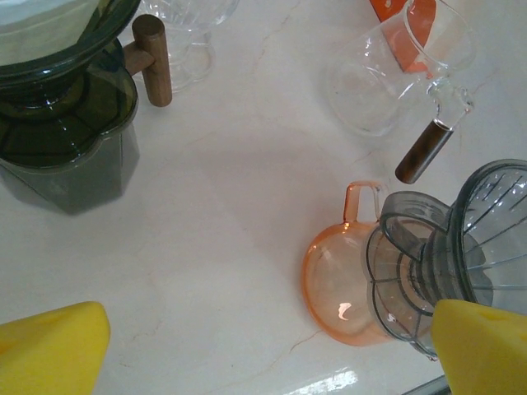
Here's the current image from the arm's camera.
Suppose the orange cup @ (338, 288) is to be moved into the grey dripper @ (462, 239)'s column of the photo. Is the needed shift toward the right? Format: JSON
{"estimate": "yes"}
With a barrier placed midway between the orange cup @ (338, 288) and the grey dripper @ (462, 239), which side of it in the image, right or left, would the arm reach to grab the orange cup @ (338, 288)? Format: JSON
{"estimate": "left"}
